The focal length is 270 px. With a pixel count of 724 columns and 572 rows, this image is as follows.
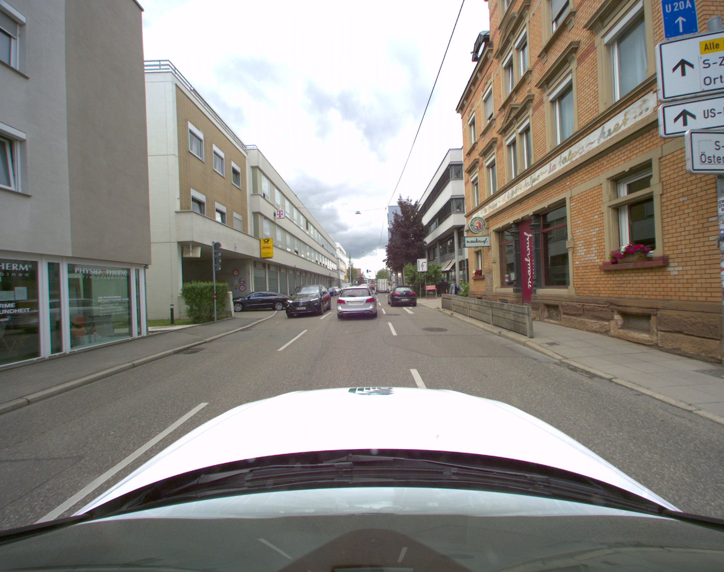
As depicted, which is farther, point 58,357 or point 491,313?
point 491,313

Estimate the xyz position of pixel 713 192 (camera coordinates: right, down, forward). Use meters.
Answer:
(5.23, -1.36, 4.09)

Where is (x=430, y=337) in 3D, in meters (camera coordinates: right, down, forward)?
(1.80, 1.47, 7.65)

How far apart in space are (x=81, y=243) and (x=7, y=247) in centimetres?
154

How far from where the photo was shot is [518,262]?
10680mm

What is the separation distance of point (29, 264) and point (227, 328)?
18.2 feet

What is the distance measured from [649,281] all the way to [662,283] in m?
0.25

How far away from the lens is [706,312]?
458 cm

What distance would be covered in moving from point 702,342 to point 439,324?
20.6 ft

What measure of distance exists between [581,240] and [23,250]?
13661mm

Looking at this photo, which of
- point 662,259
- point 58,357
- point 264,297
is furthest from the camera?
point 264,297

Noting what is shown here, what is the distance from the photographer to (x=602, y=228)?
6635mm

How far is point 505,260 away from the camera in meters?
15.1

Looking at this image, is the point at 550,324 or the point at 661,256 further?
the point at 550,324

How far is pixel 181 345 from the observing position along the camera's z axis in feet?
26.1

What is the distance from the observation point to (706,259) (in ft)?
14.8

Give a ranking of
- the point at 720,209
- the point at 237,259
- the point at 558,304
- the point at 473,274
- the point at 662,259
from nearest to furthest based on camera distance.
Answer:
the point at 720,209
the point at 662,259
the point at 558,304
the point at 473,274
the point at 237,259

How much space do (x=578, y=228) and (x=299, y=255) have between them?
108 feet

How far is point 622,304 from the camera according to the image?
20.2 ft

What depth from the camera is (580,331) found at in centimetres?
703

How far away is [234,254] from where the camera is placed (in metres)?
19.8

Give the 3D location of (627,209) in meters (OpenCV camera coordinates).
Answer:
(6.07, -1.71, 6.31)

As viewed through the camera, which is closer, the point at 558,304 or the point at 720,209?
the point at 720,209
